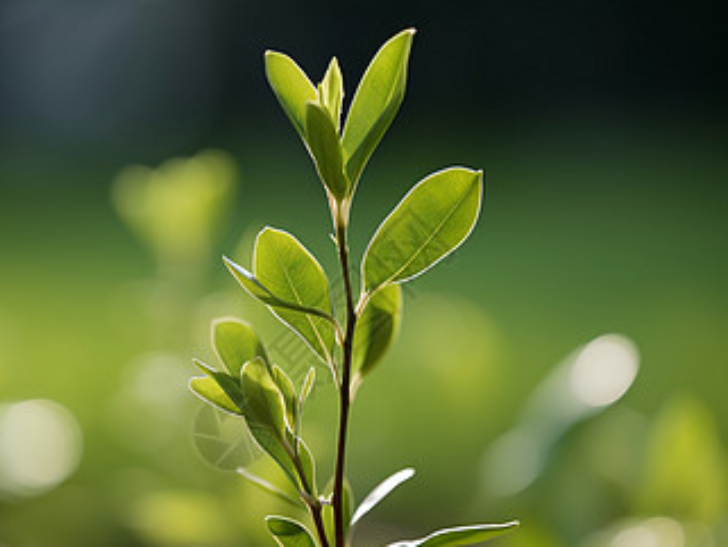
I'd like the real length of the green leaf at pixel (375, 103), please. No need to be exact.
30 millimetres

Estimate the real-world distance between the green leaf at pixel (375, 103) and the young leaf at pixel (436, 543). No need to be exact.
81 millimetres

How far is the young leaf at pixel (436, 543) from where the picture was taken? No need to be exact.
305 millimetres

